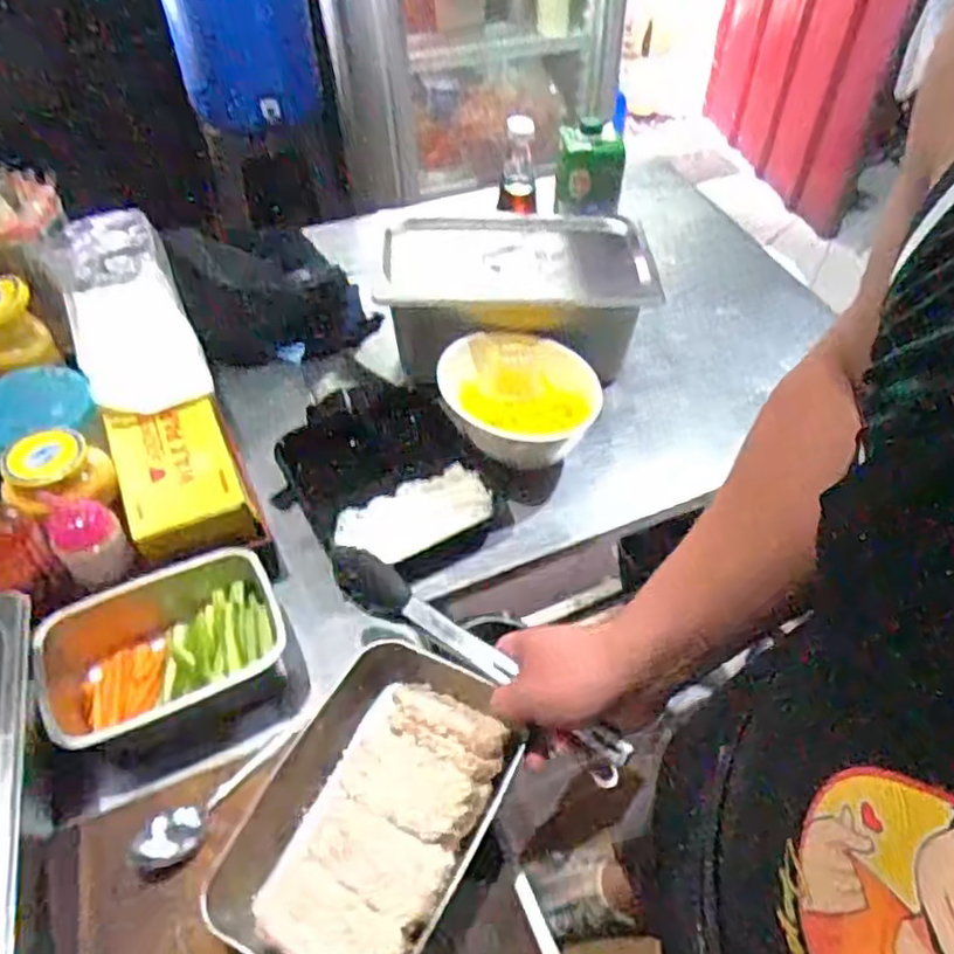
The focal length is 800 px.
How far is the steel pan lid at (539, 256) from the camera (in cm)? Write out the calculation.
Edge pixels: (382, 262), (655, 262)
Physical size ≈ 31.6 cm
Apparent size = 655 - 382 = 273 px
Distance from the camera = focal length · physical size / apparent size = 800 · 31.6 / 273 = 92.6 cm
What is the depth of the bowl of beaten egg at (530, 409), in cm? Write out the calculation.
Edge pixels: (440, 396), (604, 397)
Physical size ≈ 17.9 cm
Apparent size = √((604 - 440)² + (397 - 396)²) = 164 px
Distance from the camera = focal length · physical size / apparent size = 800 · 17.9 / 164 = 87.3 cm
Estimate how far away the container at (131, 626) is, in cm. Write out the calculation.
Edge pixels: (37, 704), (282, 610)
Physical size ≈ 22.9 cm
Apparent size = √((282 - 37)² + (704 - 610)²) = 262 px
Distance from the camera = focal length · physical size / apparent size = 800 · 22.9 / 262 = 69.9 cm
